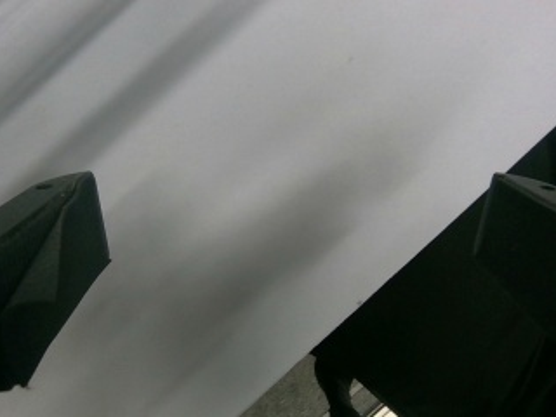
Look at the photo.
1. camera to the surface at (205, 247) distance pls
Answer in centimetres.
11.6 centimetres.
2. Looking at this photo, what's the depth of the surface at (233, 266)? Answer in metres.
0.119 metres.
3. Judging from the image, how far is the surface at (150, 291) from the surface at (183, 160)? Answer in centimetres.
4.1 centimetres.
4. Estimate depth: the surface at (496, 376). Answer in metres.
0.261 metres.
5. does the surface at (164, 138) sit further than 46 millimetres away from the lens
Yes.
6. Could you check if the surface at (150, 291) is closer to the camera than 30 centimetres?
Yes.
